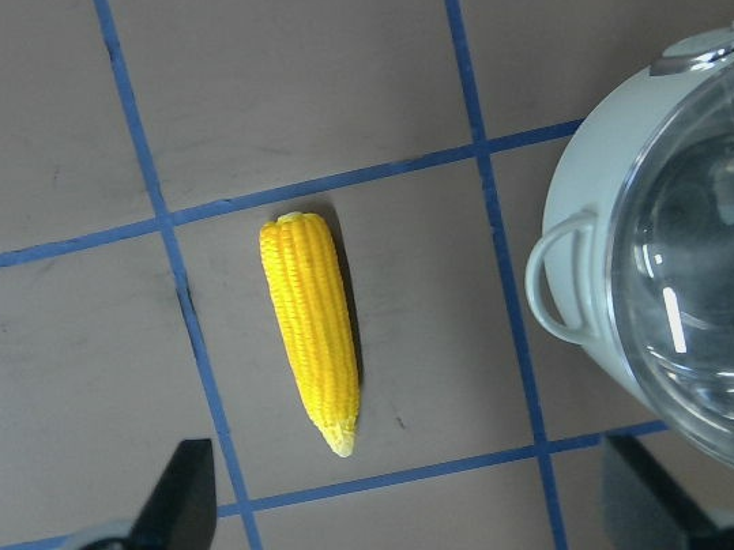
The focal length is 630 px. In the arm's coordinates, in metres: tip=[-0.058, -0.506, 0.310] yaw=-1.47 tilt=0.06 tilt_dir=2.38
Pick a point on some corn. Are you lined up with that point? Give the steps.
Corn: at (298, 253)
Spot straight below the gripper: (388, 241)
Offset right in the image ~ -0.060 m
Offset up in the image ~ 0.000 m
Image right, in the arm's axes = (cos(yaw), sin(yaw)) = (cos(-1.47), sin(-1.47)) = (0.101, -0.995)
Image up, in the arm's axes = (-sin(yaw), cos(yaw)) = (0.995, 0.101)
Move = offset right * image right + offset up * image up = -0.060 * (0.101, -0.995) + 0.000 * (0.995, 0.101) = (-0.006, 0.060) m
Goal = tip + move = (-0.058, -0.506) + (-0.006, 0.060) = (-0.064, -0.446) m
Distance to move = sqrt((-0.006)**2 + 0.060**2) = 0.060 m
Lined up (within 0.02 m)? 0.060 >= 0.02, so no
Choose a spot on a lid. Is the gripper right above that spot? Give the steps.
Lid: at (695, 285)
Spot straight below the gripper: (388, 241)
Offset right in the image ~ 0.205 m
Offset up in the image ~ -0.023 m
Image right, in the arm's axes = (cos(yaw), sin(yaw)) = (cos(-1.47), sin(-1.47)) = (0.101, -0.995)
Image up, in the arm's axes = (-sin(yaw), cos(yaw)) = (0.995, 0.101)
Move = offset right * image right + offset up * image up = 0.205 * (0.101, -0.995) + (-0.023) * (0.995, 0.101) = (-0.002, -0.206) m
Goal = tip + move = (-0.058, -0.506) + (-0.002, -0.206) = (-0.060, -0.712) m
Distance to move = sqrt((-0.002)**2 + (-0.206)**2) = 0.206 m
Lined up (within 0.02 m)? 0.206 >= 0.02, so no
